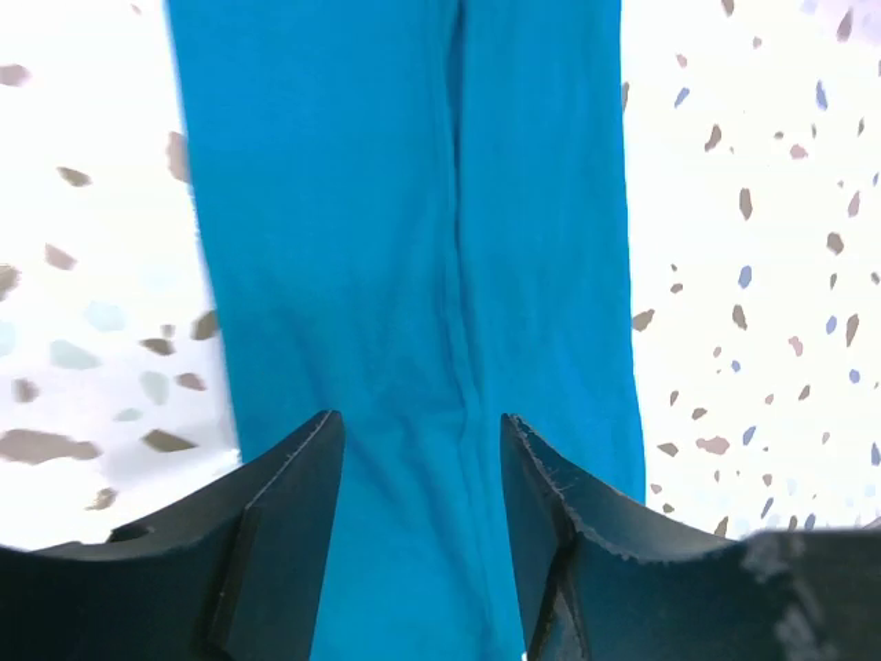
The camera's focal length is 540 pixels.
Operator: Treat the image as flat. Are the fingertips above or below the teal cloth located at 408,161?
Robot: below
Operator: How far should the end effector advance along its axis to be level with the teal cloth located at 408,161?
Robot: around 5.0 in
